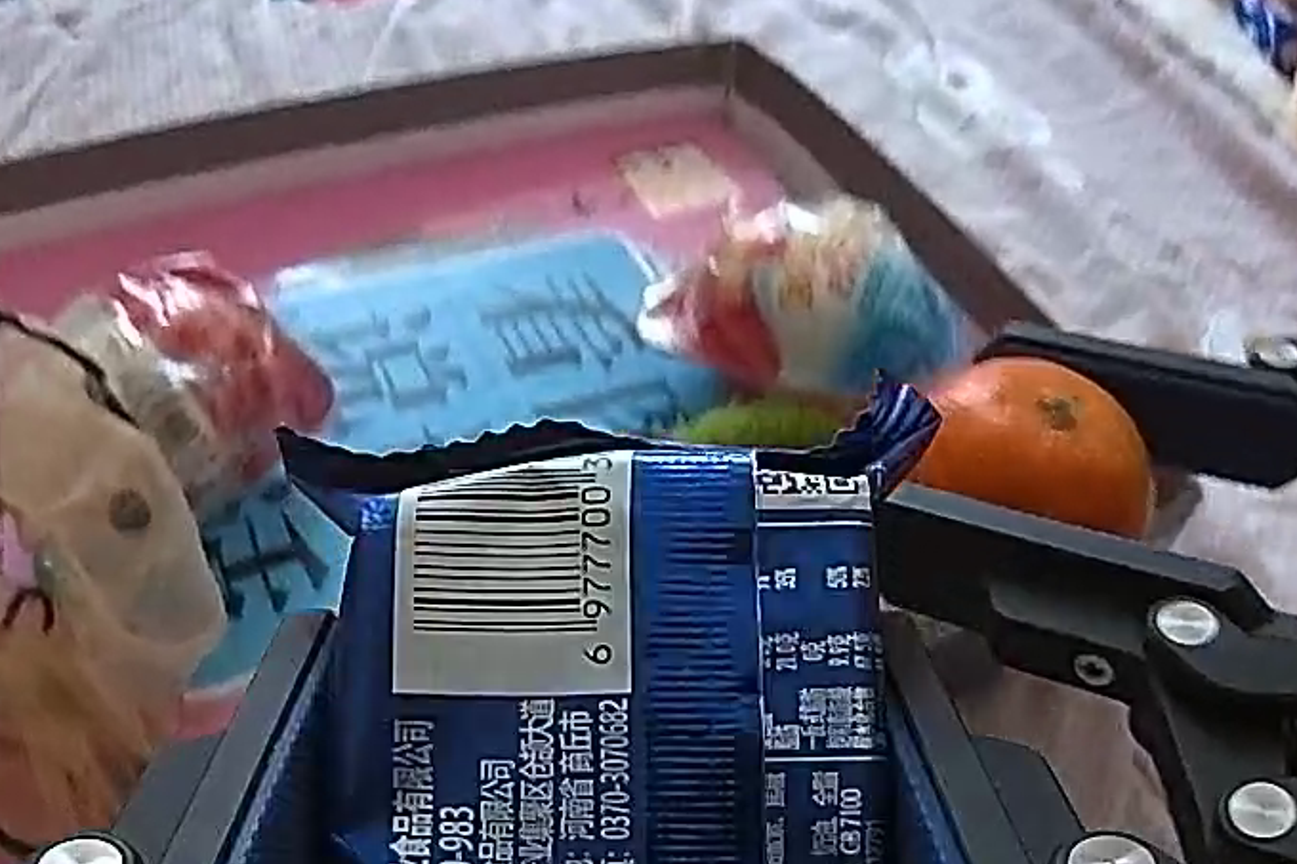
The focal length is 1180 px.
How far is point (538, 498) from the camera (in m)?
0.106
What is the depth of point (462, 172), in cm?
36.6
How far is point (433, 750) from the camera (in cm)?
9.8
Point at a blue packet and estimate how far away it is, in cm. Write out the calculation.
Location: (601, 735)
Edge pixels: (325, 724), (882, 698)
Size in the image = √((882 - 325)² + (724 - 698)²) = 558 px
Actual size ≈ 5.0 cm
Depth = focal length × actual size / size in the image = 1180 × 5.0 / 558 = 10.6 cm
